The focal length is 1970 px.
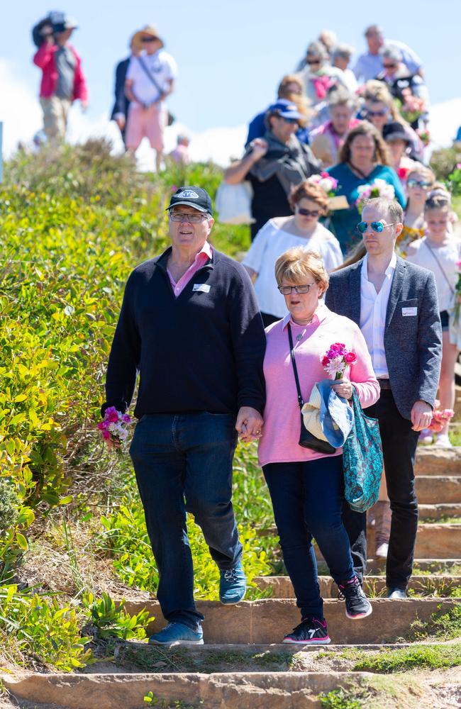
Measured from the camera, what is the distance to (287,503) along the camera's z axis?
346 inches

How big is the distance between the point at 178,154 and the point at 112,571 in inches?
751

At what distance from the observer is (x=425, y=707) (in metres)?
7.68

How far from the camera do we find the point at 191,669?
28.2 ft

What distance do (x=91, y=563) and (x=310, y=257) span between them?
2333 millimetres

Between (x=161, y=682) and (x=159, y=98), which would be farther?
(x=159, y=98)

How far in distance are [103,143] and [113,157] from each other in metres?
0.51

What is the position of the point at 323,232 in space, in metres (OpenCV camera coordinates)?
(0.59, -0.78, 12.47)

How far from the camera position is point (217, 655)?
8.74 meters

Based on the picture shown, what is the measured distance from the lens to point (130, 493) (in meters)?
11.5

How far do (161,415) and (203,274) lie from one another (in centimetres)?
69

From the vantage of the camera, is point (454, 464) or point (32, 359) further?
point (454, 464)

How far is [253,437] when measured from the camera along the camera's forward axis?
8743 mm

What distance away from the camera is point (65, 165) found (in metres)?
21.2

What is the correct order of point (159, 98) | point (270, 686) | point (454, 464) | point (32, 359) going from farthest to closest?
point (159, 98)
point (454, 464)
point (32, 359)
point (270, 686)

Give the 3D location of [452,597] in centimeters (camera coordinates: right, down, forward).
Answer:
(113, 124, 1000)

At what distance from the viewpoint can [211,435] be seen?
342 inches

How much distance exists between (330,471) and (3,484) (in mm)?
1443

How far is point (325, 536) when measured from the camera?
859cm

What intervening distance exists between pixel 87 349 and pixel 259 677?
129 inches

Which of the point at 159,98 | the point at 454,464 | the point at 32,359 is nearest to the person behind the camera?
the point at 32,359

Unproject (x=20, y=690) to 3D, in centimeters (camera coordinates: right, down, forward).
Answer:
(-87, 139, 815)

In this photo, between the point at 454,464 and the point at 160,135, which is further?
the point at 160,135
